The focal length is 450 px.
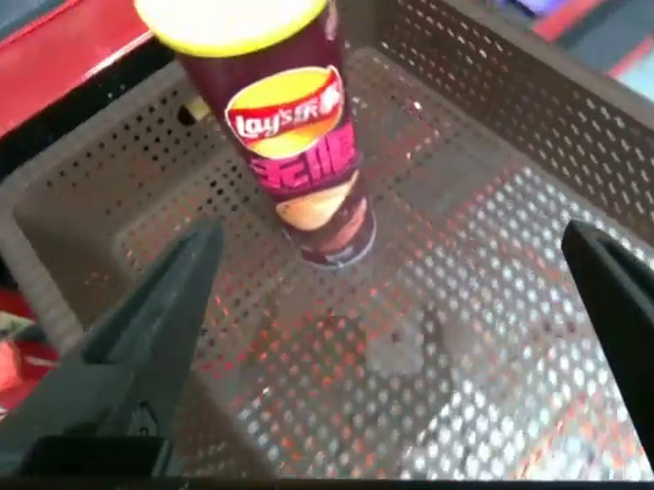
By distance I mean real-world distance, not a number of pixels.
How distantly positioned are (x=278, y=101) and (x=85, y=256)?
247 millimetres

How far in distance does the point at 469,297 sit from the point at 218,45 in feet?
0.78

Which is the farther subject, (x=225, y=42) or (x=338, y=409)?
(x=338, y=409)

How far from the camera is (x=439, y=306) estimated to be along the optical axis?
0.31 meters

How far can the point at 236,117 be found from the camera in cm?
17.6

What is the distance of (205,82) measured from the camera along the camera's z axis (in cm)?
16.1

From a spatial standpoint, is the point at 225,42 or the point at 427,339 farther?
the point at 427,339

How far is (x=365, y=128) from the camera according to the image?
38.8cm

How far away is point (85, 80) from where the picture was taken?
0.32m

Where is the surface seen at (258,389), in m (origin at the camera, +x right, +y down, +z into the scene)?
(-0.048, 0.102, 0.319)

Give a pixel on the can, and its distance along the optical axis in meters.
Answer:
(293, 136), 0.189 meters

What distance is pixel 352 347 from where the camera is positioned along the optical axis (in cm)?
31.9

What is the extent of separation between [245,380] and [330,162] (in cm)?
18.2

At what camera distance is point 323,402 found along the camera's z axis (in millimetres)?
311

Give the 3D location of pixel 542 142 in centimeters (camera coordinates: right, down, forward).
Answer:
(16.3, -7.8, 32.2)

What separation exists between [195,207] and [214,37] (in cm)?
25.2

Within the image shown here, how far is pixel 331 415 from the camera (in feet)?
1.01
